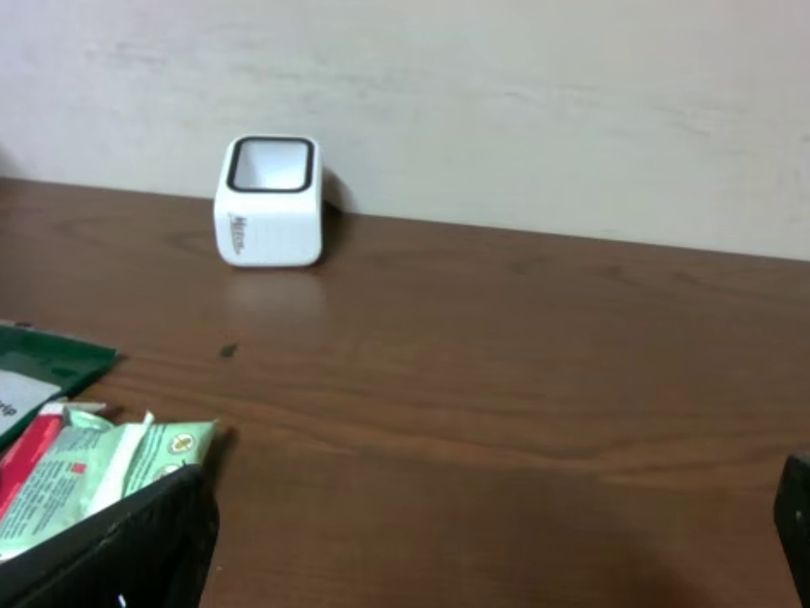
Prompt: How far does the hand have to reach forward to get level with the green packet near 107,457?
Response: 14.1 centimetres

Prompt: Is the green packet near 107,457 to the gripper's left or to its right?
Response: Left

